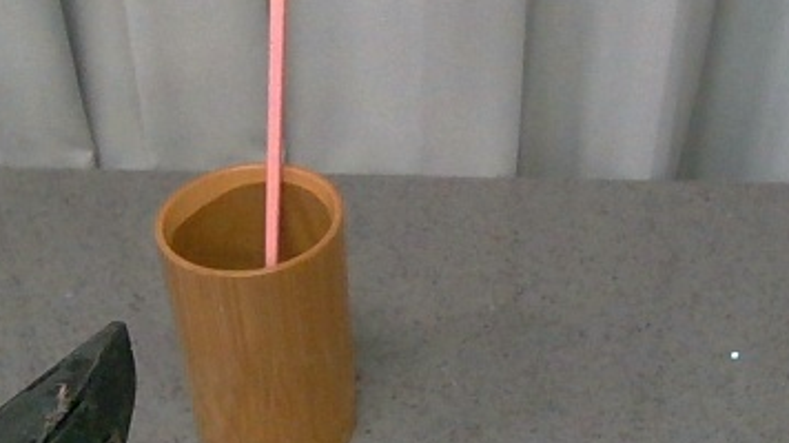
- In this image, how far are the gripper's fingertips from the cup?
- 27.9 cm, roughly.
